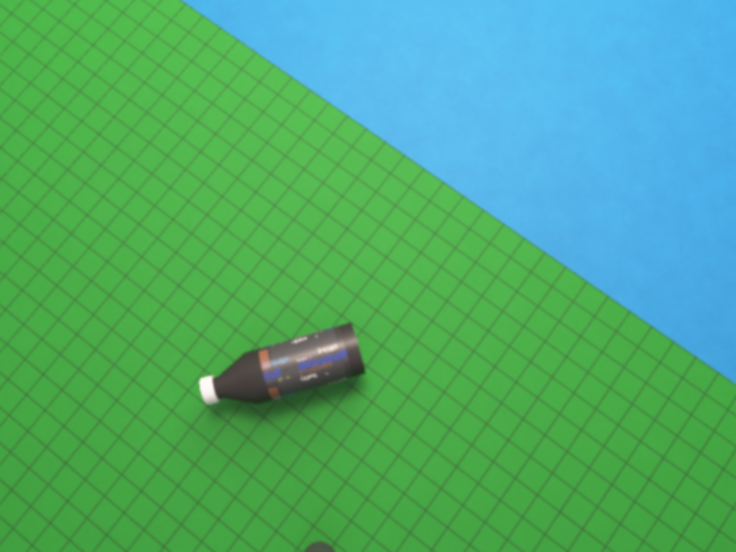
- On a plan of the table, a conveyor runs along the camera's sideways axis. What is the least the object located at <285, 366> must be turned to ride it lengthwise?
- approx. 16 degrees
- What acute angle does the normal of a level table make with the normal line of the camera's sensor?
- approx. 14 degrees
